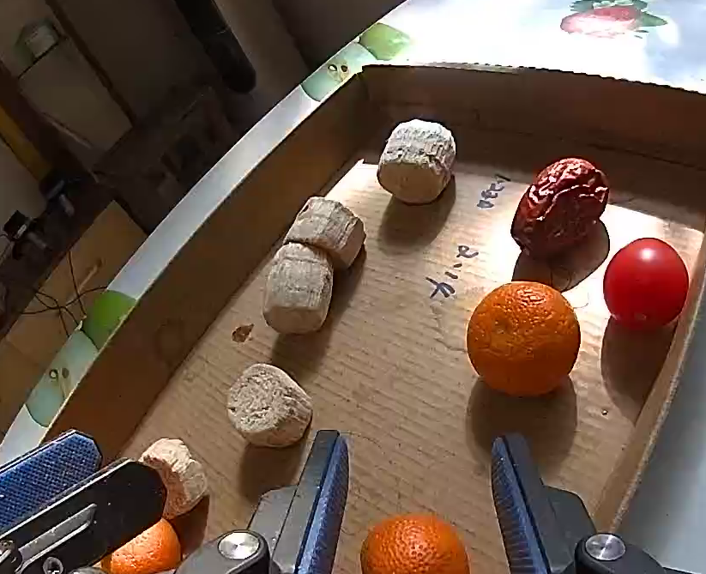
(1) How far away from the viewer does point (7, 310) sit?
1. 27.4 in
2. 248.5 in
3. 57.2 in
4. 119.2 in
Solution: 3
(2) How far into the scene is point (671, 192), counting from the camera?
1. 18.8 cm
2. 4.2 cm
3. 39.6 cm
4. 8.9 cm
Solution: 1
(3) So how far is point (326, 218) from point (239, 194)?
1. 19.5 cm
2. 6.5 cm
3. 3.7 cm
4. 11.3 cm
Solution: 2
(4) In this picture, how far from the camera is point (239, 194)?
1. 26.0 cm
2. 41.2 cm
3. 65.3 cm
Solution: 1
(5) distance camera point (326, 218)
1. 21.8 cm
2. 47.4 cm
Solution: 1
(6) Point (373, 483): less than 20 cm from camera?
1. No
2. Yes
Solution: 2
